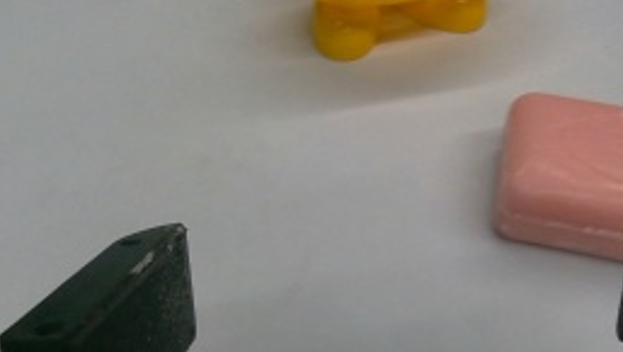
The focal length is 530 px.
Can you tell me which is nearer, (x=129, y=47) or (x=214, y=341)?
(x=214, y=341)

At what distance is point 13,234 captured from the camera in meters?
0.190

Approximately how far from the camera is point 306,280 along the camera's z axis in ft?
0.561

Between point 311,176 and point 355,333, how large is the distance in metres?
0.066

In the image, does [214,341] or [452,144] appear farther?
[452,144]

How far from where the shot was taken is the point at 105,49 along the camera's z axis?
257 mm

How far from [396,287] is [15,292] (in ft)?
0.404

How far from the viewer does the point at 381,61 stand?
0.243 metres

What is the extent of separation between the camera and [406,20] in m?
0.262

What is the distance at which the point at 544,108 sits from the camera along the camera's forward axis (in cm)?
17.9

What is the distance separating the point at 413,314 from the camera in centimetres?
16.1

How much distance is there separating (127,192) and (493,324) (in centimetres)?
13.7

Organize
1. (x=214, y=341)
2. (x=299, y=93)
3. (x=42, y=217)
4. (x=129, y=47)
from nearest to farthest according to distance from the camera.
1. (x=214, y=341)
2. (x=42, y=217)
3. (x=299, y=93)
4. (x=129, y=47)

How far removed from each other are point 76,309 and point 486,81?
205mm

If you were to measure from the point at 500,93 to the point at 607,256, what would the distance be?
89 millimetres

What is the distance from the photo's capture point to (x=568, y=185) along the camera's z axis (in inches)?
6.19

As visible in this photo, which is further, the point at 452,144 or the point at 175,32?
the point at 175,32

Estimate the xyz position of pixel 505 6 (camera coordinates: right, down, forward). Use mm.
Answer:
(100, -87, 270)

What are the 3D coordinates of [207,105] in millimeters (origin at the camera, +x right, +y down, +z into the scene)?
(-43, -29, 229)

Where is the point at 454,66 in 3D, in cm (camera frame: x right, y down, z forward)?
(6.5, -4.9, 23.9)

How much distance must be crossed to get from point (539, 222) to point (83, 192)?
162 mm

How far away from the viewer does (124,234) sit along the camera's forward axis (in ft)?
0.614

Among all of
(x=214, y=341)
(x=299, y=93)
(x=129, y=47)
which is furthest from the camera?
(x=129, y=47)
